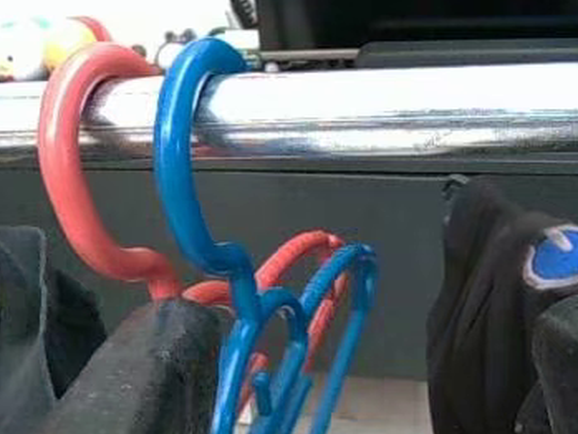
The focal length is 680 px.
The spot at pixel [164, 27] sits 122.0 centimetres from the camera.
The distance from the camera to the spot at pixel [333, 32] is 103.0 centimetres.
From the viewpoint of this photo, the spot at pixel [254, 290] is 21.0 centimetres away.
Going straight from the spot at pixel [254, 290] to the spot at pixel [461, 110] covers 8.5 centimetres.
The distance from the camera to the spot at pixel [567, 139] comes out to 16.2 centimetres.
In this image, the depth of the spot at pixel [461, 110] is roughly 16.4 centimetres.
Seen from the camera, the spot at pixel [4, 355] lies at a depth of 25.8 centimetres.
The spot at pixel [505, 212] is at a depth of 25.9 centimetres.
